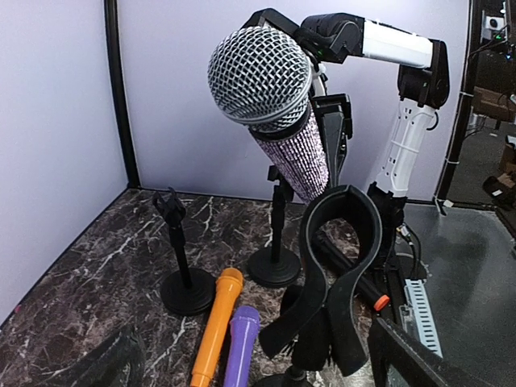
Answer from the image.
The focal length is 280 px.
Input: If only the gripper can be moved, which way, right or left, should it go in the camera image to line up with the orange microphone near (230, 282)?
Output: left
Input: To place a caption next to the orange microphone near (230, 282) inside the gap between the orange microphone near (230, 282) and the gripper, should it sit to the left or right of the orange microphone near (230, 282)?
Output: right
